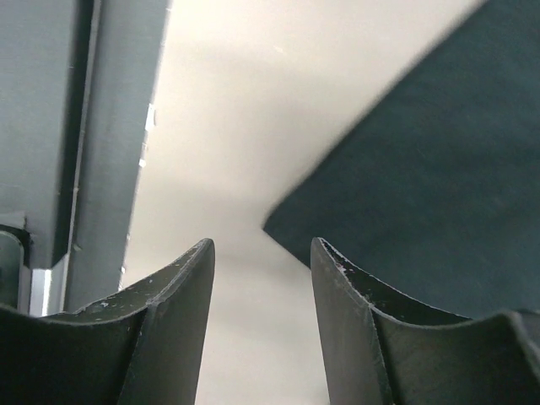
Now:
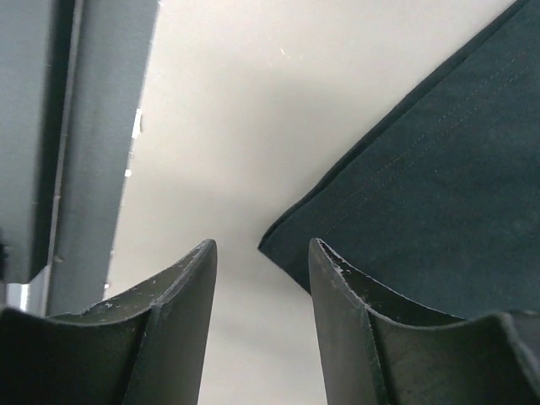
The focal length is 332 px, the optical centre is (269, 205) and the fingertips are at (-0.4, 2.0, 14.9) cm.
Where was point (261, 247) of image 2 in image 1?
[264, 228]
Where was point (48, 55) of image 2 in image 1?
[71, 58]
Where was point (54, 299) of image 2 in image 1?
[73, 285]
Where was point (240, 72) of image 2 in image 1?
[242, 69]
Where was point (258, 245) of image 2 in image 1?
[262, 225]
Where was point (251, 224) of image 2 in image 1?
[254, 206]
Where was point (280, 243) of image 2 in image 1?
[282, 224]
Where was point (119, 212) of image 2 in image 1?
[134, 200]
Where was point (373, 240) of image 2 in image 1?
[365, 218]
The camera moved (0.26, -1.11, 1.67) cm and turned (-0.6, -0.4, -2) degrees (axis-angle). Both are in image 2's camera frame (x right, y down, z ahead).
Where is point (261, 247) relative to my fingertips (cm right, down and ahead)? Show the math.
In image 1: (264, 228)
Lens distortion: small
Without the rotation = (264, 228) rotated by (0.6, 0.4, 2) degrees = (266, 224)
Disparity in y = 224 − 247 = -23 px
Pixels from centre = 224 − 205 = 19 px
Depth = (focal length × move down − pixels from centre × move ahead) / disparity = (332 × (-1.11) − 19 × 1.67) / (-23) = (-368.52 − 31.73) / (-23) = -400.25 / (-23) = 17.4 cm
Right of the camera = (x − centre x) × depth / focal length = (261 − 269) × 17.4 / 332 = -0.4 cm
Down from the camera = (y − centre y) × depth / focal length = (247 − 205) × 17.4 / 332 = 2.2 cm
Offset = (right, down, depth) − fingertips = (-0.4, 2.2, 17.4) − (-0.4, 2.0, 14.9) = (0.0, 0.2, 2.5) cm
Between the fingers? no
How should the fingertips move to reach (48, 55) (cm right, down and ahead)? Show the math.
In image 1: (71, 58)
Lens distortion: small
Without the rotation = (71, 58) rotated by (0.6, 0.4, 2) degrees = (78, 48)
Disparity in x = 78 − 48 = 30 px
Pixels from centre = 78 − 269 = -191 px
Depth = (focal length × move right − pixels from centre × move ahead) / disparity = (332 × 0.26 − (-191) × 1.67) / 30 = (86.32 − (-318.97)) / 30 = 405.29 / 30 = 13.5 cm
Right of the camera ≈ -9.1 cm
Down from the camera ≈ -6.2 cm
Offset = (right, down, depth) − fingertips = (-9.1, -6.2, 13.5) − (-0.4, 2.0, 14.9) = (-8.7, -8.2, -1.4) cm
Between the fingers? no
